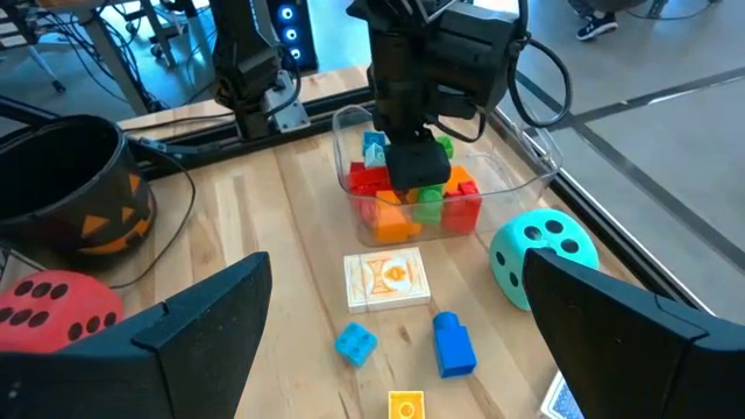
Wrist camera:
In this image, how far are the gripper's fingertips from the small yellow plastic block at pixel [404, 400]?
11.2 in

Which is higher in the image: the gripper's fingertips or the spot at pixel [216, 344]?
the gripper's fingertips

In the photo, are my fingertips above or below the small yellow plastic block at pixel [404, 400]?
above

